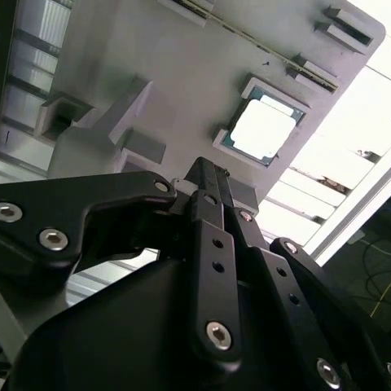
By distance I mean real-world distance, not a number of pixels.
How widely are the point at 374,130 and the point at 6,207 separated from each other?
29.9 centimetres

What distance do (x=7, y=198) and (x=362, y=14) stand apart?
0.261 metres

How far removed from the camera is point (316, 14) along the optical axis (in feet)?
0.770

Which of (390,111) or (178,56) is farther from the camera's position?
(390,111)

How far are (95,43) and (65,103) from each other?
0.179 feet

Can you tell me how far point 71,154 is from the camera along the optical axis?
0.479 feet

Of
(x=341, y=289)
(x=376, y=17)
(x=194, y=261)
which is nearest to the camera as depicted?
(x=194, y=261)

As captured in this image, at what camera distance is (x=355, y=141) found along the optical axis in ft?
0.955

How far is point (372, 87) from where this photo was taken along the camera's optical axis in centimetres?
26.7

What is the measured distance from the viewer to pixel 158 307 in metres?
0.074

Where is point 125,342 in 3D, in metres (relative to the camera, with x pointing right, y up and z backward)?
(-0.014, -0.029, -0.063)

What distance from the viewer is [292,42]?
0.244 m

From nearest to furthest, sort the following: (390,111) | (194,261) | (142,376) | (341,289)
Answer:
(142,376) < (194,261) < (341,289) < (390,111)

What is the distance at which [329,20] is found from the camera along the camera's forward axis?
0.235m

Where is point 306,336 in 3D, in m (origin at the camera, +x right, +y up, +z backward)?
(0.026, -0.033, -0.075)

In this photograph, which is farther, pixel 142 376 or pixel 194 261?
pixel 194 261

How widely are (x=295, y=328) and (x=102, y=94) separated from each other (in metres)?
0.249

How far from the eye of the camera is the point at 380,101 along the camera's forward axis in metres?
0.273

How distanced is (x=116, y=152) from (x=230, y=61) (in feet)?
0.472

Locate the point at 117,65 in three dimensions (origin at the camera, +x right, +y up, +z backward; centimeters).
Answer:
(-6.3, 10.6, -25.7)

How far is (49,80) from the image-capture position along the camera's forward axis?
10.70 inches

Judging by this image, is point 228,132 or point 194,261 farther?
point 228,132

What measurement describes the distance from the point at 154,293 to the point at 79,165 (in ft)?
0.303
